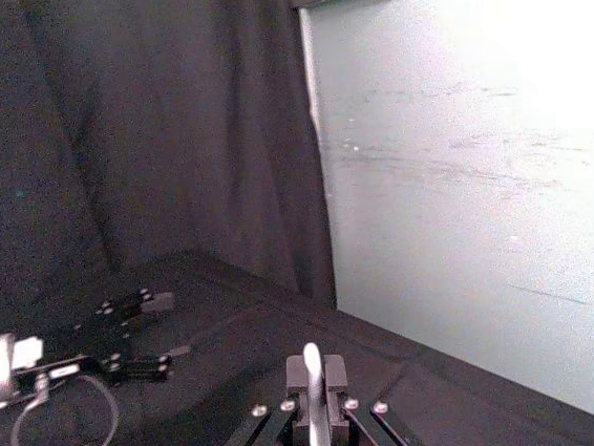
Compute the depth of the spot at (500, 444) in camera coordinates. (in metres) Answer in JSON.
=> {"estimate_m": 0.386}
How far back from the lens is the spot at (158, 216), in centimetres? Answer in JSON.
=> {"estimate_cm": 87.1}
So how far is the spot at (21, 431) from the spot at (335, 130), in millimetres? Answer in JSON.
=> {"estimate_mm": 736}
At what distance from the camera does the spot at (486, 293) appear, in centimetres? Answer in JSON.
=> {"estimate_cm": 76.9}
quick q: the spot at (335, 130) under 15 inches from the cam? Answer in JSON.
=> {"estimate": false}
